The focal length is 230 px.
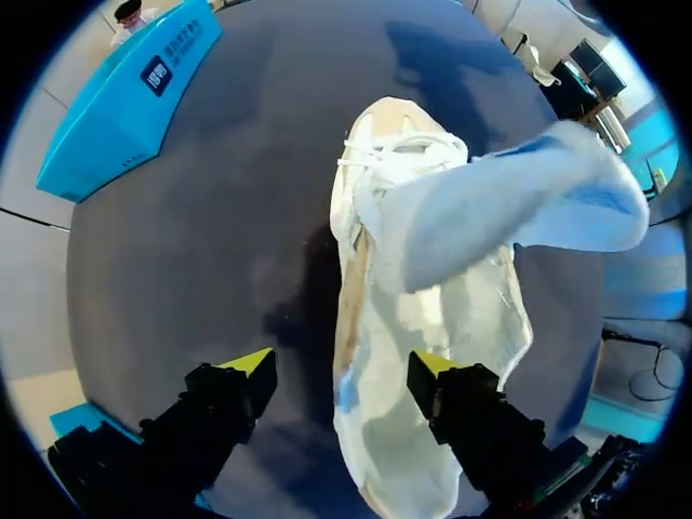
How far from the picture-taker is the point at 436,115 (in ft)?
0.652

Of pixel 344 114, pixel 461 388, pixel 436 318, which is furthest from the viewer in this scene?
pixel 344 114

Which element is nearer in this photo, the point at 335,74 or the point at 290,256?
the point at 290,256

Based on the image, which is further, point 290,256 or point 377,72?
point 377,72

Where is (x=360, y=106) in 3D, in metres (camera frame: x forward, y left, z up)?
(0.200, -0.018, 0.168)

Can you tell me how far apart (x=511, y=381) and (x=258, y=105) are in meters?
0.411

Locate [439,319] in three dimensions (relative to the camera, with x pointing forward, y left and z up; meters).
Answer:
(0.174, -0.079, -0.045)

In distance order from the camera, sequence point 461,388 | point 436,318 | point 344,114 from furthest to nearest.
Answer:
1. point 344,114
2. point 436,318
3. point 461,388

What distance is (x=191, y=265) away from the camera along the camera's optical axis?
0.604 ft

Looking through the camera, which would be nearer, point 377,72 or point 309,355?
point 309,355

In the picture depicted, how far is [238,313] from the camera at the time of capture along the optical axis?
0.180m

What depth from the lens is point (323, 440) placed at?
167 mm

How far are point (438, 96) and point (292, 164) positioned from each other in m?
0.195

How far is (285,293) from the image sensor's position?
181 mm

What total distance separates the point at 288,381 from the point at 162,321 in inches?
5.80

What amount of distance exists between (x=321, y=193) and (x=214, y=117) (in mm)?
182

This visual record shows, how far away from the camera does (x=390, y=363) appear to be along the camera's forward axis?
0.170 m

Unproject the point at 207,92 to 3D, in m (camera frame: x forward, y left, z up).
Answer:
(0.208, 0.193, 0.243)

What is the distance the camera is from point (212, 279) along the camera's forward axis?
18.3 centimetres

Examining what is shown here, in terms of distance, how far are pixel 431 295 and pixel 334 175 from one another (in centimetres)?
13.1

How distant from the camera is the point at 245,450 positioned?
0.164 meters

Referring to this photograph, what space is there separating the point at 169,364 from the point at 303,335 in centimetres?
16.1

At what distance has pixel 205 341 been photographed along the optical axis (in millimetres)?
177
